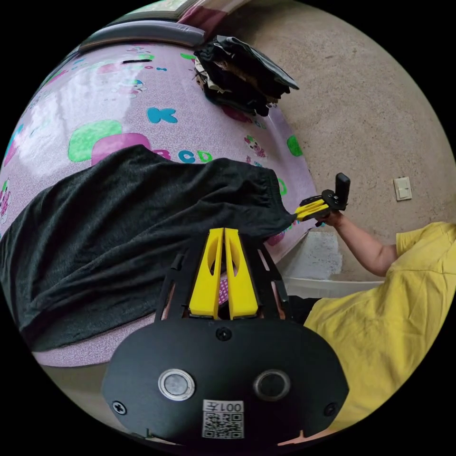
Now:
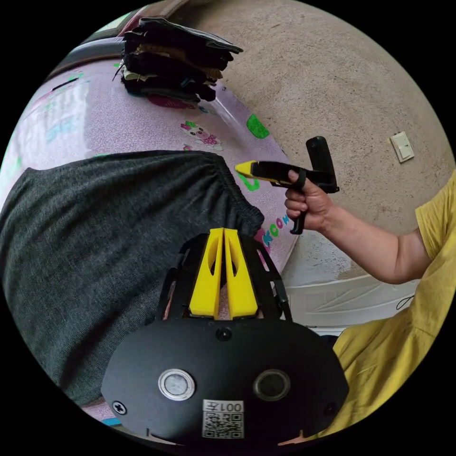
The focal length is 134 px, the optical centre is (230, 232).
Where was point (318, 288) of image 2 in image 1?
[312, 283]
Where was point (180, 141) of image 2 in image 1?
[245, 153]
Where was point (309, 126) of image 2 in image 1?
[333, 156]
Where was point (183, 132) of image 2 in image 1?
[245, 145]
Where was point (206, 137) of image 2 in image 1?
[259, 150]
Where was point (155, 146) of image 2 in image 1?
[232, 155]
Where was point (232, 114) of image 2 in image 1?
[278, 129]
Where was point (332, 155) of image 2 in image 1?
hidden
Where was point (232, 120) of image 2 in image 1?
[276, 135]
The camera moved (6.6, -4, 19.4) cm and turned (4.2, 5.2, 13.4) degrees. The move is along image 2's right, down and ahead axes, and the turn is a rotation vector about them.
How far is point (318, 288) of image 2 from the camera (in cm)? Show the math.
In image 1: (312, 283)
Lens distortion: too large to triangulate
Depth by eye ≈ 64.4 cm
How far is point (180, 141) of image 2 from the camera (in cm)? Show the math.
In image 1: (245, 153)
Lens distortion: too large to triangulate
Depth by eye ≈ 25.9 cm
